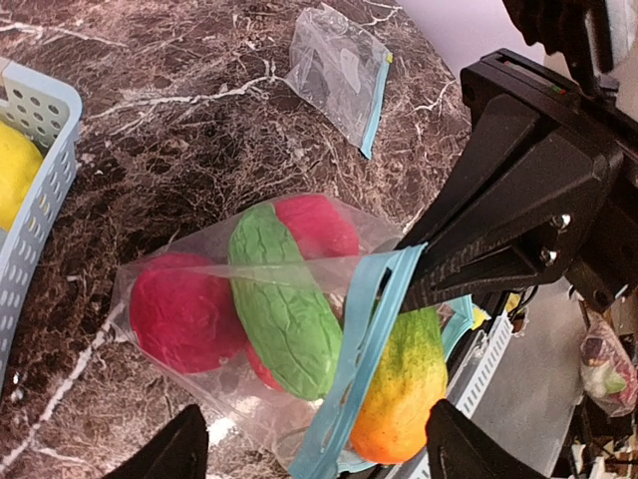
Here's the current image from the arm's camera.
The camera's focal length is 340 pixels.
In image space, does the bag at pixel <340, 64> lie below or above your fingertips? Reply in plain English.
The bag at pixel <340, 64> appears above the fingertips in the frame.
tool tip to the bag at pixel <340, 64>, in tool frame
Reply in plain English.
Move 1.2 inches right, 5.0 inches up and 13.7 inches forward.
